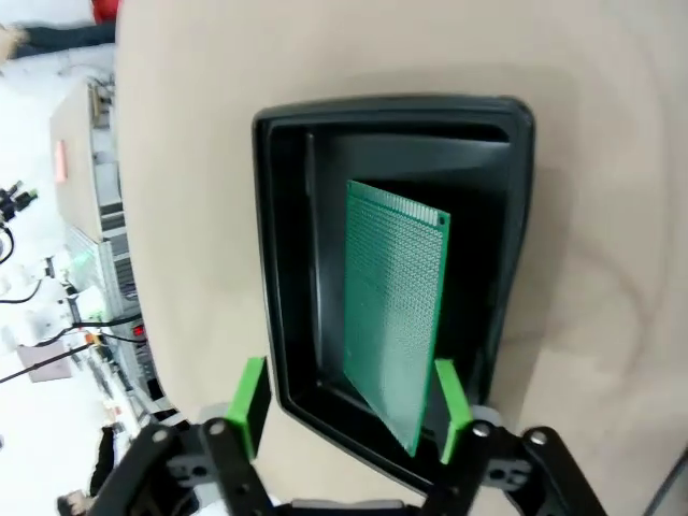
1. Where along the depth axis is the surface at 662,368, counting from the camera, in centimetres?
Around 11.2 centimetres.
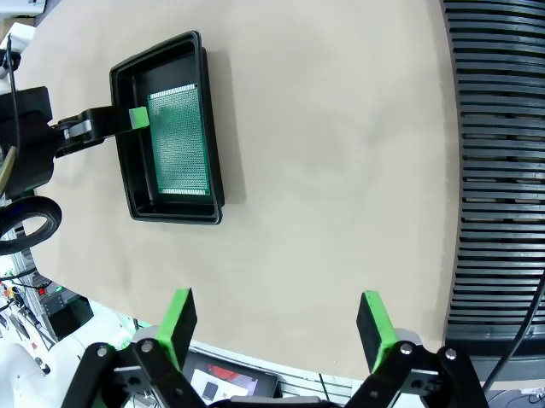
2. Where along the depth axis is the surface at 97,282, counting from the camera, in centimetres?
Around 50.2 centimetres.
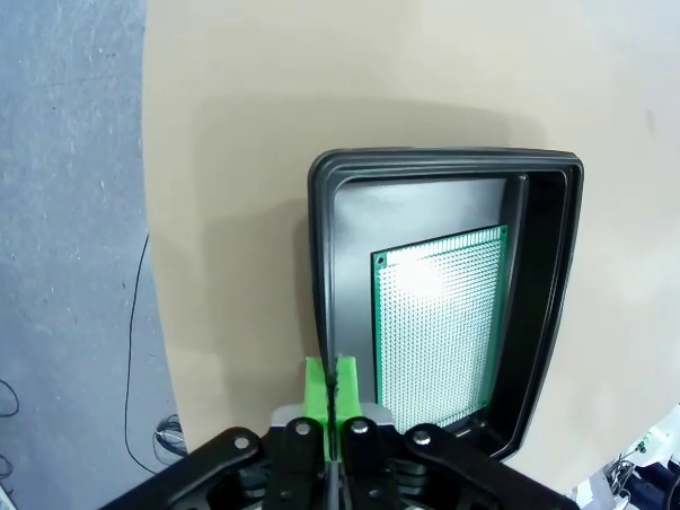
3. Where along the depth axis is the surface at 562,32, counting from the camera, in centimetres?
Around 18.2 centimetres.
